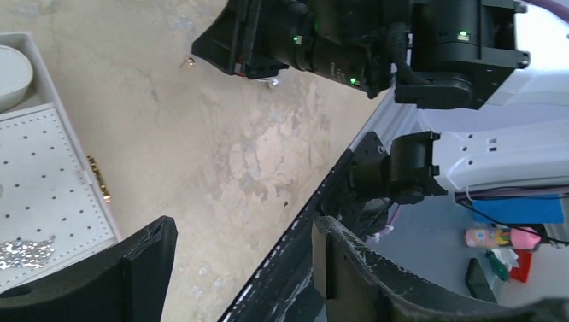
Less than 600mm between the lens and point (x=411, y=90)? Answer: Yep.
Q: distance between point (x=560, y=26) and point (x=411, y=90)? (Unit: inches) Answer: 4.5
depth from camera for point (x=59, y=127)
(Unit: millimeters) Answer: 250
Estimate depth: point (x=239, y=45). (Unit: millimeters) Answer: 343
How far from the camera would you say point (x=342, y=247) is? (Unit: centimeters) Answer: 10.9
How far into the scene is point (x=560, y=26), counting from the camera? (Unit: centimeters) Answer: 27.1
